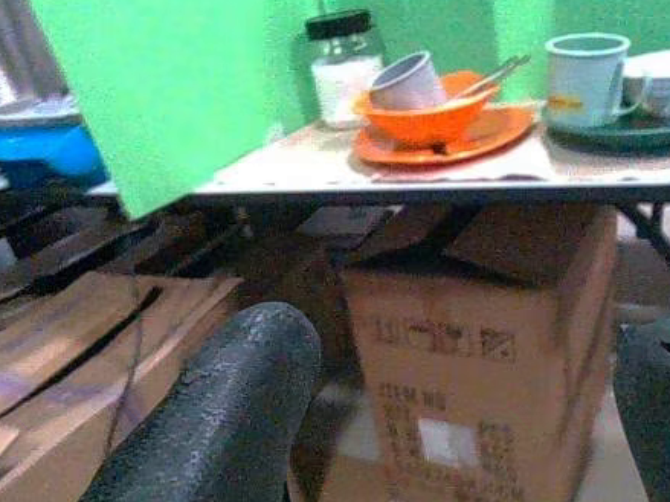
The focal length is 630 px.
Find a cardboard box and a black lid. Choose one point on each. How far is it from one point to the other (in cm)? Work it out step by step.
Cardboard box: pixel (481, 307), depth: about 83.2 cm
Black lid: pixel (345, 22), depth: about 84.1 cm
Difference in the image plane: about 42.5 cm
Depth difference = 84.1 - 83.2 = 0.9 cm
Total distance = sqrt(difference in the image plane^2 + depth difference^2) = sqrt(42.5^2 + 0.9^2) = 42.5 cm
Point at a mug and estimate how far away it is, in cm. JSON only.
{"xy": [586, 63], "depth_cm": 59.9}
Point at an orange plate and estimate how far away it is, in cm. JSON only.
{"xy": [498, 125], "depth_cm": 76.7}
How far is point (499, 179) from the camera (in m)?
0.62
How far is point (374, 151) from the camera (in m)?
0.73
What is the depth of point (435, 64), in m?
0.90
